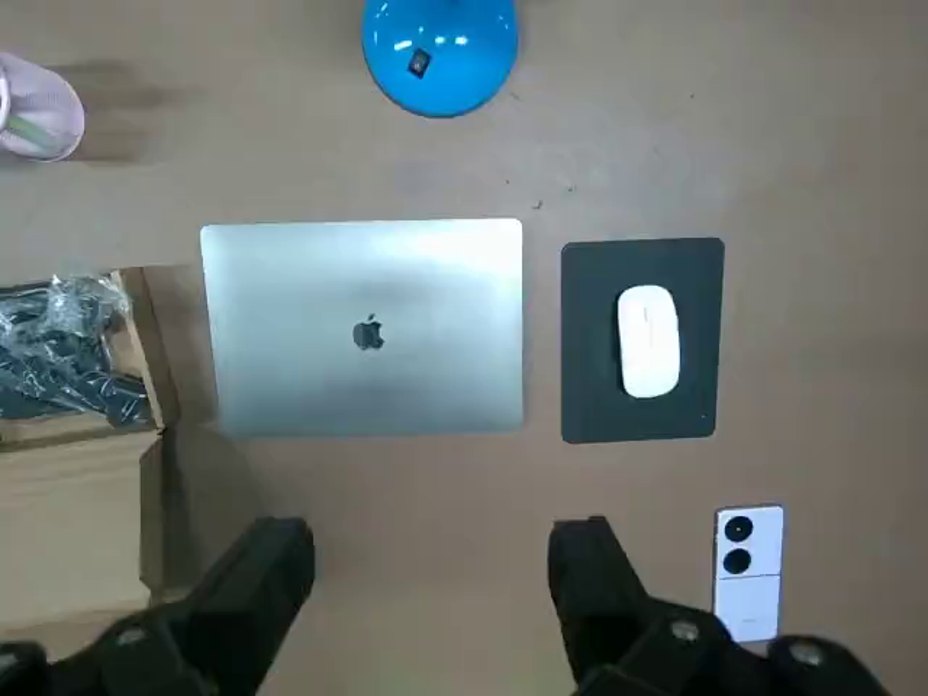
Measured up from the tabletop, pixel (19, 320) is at 4.2 centimetres.
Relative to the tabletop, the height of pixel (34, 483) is 4.8 centimetres.
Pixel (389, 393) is 0.0 centimetres above the tabletop.
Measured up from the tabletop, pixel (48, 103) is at 4.3 centimetres.
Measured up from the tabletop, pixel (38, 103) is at 5.7 centimetres.
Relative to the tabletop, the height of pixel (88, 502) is 6.1 centimetres.
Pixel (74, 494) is 5.6 centimetres above the tabletop.
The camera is 55.4 centimetres above the tabletop.
